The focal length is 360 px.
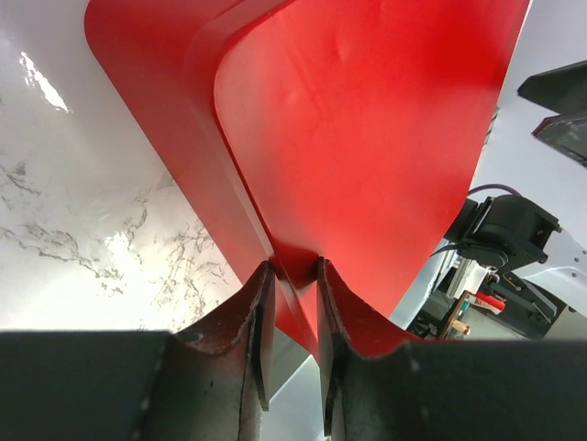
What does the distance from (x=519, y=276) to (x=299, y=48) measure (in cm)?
45.1

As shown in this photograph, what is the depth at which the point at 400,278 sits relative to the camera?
0.248 meters

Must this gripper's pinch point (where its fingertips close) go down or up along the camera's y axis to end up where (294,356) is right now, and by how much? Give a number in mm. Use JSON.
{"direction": "down", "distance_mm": 121}

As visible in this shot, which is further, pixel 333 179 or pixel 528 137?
pixel 528 137

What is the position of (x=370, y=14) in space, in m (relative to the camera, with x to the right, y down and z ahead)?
(0.021, -0.062, 0.107)

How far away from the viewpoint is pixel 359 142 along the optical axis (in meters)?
0.131

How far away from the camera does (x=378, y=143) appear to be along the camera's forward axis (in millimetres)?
143

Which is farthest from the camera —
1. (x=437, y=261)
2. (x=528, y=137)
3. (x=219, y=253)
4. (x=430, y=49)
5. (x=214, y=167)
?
(x=437, y=261)

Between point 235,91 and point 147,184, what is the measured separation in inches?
3.36

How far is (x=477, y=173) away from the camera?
0.756 meters

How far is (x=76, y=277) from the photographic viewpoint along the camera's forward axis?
143mm

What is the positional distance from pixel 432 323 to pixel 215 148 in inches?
142.61

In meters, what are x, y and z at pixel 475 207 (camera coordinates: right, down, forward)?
(0.227, -0.019, 0.460)

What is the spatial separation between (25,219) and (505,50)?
255 mm

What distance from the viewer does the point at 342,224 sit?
148 mm

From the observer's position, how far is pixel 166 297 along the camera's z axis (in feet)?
0.619

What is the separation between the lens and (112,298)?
161 mm

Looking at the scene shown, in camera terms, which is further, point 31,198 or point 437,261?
point 437,261

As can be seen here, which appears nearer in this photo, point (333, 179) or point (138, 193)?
point (333, 179)

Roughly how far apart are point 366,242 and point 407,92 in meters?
0.070

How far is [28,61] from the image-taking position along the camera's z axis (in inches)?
3.98

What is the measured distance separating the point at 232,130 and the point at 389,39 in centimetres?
6.8

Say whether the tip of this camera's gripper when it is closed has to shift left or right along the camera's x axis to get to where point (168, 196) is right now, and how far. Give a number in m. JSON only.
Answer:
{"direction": "left", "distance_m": 0.057}

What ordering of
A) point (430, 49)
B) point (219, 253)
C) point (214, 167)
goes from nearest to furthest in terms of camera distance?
point (214, 167) → point (430, 49) → point (219, 253)

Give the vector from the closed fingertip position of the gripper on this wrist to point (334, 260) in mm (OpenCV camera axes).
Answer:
(17, -2, 6)

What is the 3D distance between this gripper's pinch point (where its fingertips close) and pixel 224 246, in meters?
0.052

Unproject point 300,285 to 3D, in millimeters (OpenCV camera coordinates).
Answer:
(1, 24, 140)
